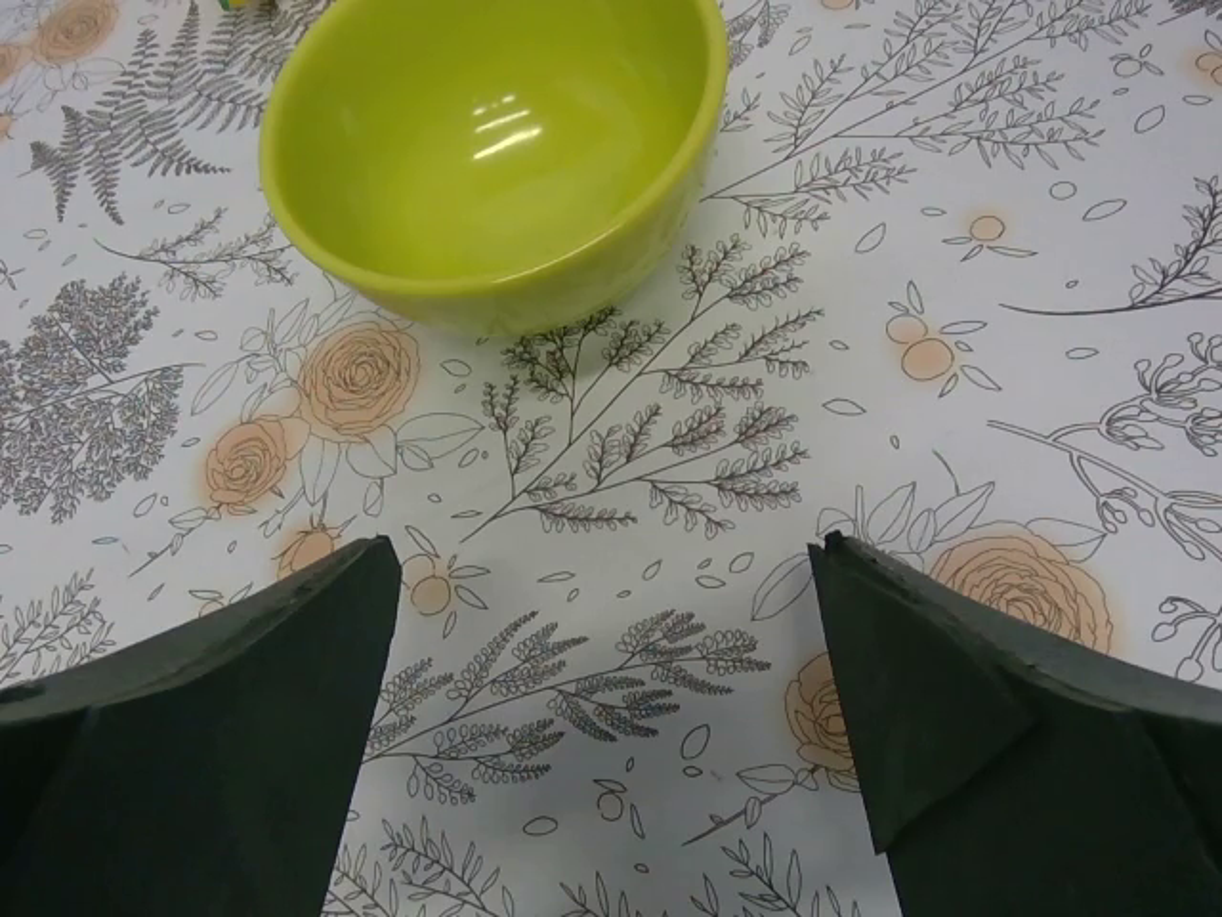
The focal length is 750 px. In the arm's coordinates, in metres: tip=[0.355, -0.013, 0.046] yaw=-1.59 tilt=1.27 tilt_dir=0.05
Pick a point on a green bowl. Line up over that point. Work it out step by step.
Green bowl: at (497, 146)
Where the gripper would land: (636, 589)
Offset right in the picture ≈ -0.033 m
Offset up in the picture ≈ 0.119 m
Picture right, in the arm's axes = (cos(yaw), sin(yaw)) = (cos(-1.59), sin(-1.59)) = (-0.019, -1.000)
Picture up, in the arm's axes = (-sin(yaw), cos(yaw)) = (1.000, -0.019)
Move = offset right × picture right + offset up × picture up = -0.033 × (-0.019, -1.000) + 0.119 × (1.000, -0.019) = (0.120, 0.031) m
Target = tip + move = (0.355, -0.013) + (0.120, 0.031) = (0.475, 0.018) m
Distance to move = √(0.120² + 0.031²) = 0.124 m
Lined up before moving (within 0.02 m)? 0.124 ≥ 0.02, so no
